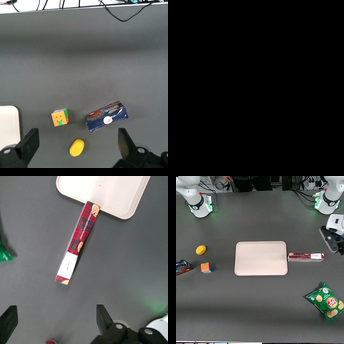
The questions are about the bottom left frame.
<question>Give the along-axis distance from the fingertip plane to the box seen at (77, 244). Report lengths in cm. No need to be exact.</question>
<answer>21</answer>
<question>left/right distance from the fingertips to the box seen at (77, 244)
Report lengths in cm. No need to be exact. Count right as positive.</question>
<answer>5</answer>
<question>wrist cam says up or down from the gripper's centerline for the box seen at (77, 244)?</question>
<answer>up</answer>
